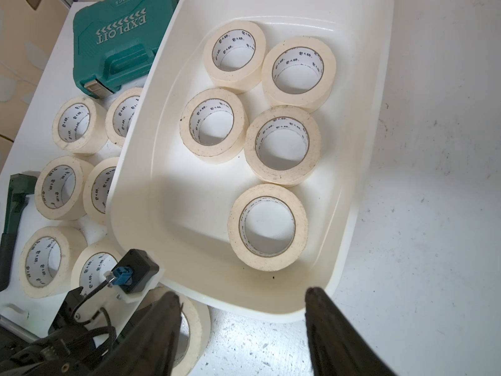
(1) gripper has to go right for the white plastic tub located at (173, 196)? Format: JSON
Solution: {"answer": false}
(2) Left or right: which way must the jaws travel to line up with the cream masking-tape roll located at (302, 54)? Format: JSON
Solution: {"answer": "right"}
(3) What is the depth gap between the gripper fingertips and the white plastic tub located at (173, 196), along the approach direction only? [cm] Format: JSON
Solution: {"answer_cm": 26.9}
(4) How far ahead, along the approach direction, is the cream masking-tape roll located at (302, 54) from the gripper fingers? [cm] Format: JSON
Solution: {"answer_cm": 35.3}
